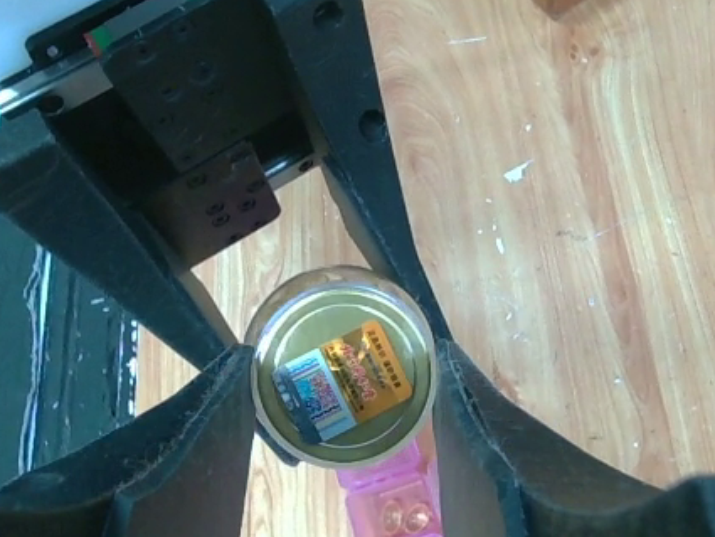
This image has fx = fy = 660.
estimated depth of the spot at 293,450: 136 millimetres
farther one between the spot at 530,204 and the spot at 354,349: The spot at 530,204
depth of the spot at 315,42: 155 millimetres
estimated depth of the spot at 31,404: 380 millimetres
